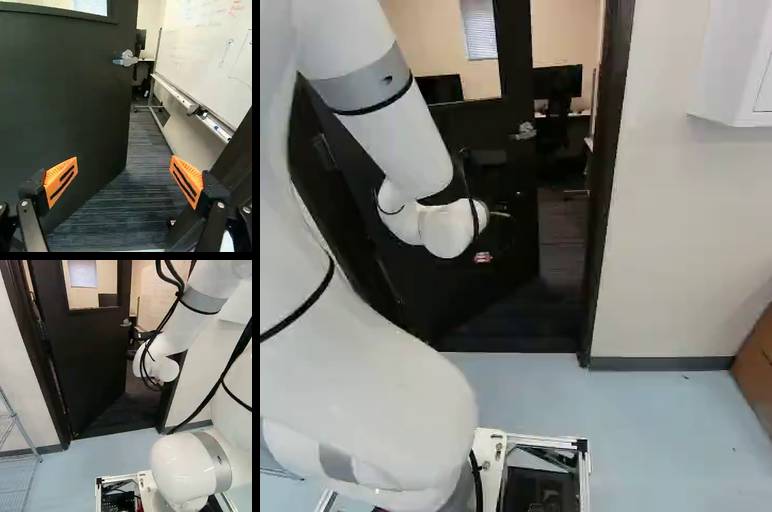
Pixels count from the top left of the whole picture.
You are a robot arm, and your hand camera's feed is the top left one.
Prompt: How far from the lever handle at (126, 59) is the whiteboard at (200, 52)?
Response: Close to 0.676 m.

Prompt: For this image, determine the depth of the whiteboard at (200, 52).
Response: Estimated at 0.986 m.

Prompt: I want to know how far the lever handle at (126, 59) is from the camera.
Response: Its depth is about 0.661 m.

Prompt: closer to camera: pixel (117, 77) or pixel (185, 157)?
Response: Pixel (117, 77) is the nearer one.

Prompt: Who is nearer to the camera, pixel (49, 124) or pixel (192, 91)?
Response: It's pixel (49, 124).

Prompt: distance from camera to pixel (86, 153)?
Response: Pixel (86, 153) sits about 0.785 m away.

